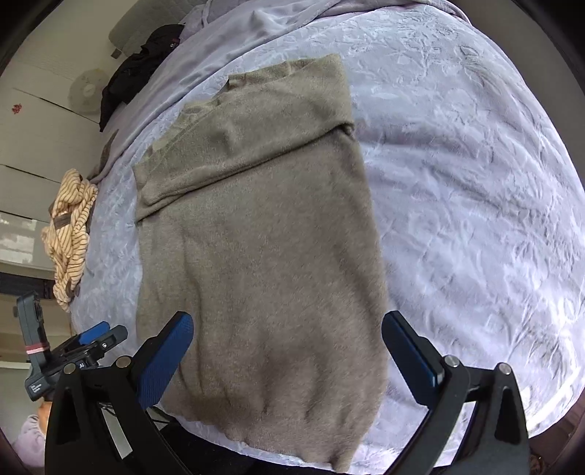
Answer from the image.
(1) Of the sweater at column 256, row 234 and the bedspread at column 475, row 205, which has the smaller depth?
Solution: Closer: the bedspread
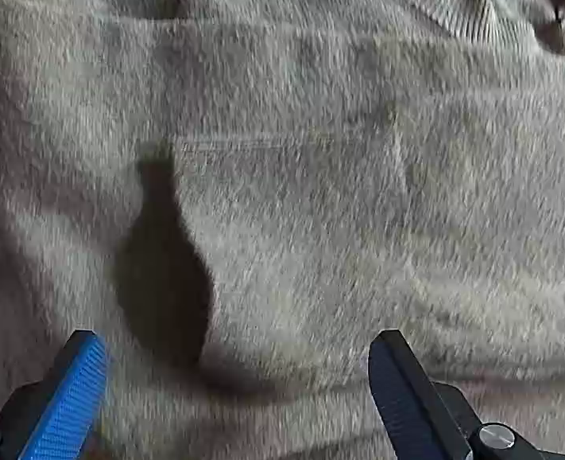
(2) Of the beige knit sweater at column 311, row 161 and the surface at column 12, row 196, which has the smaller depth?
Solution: Closer: the surface at column 12, row 196
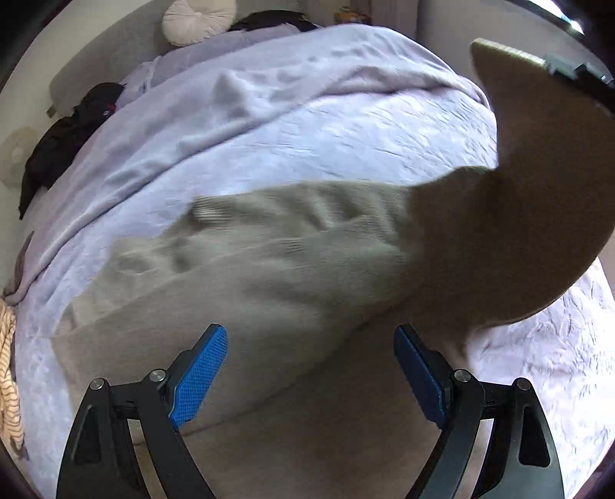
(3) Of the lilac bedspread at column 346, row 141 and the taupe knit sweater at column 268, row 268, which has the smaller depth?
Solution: Closer: the taupe knit sweater
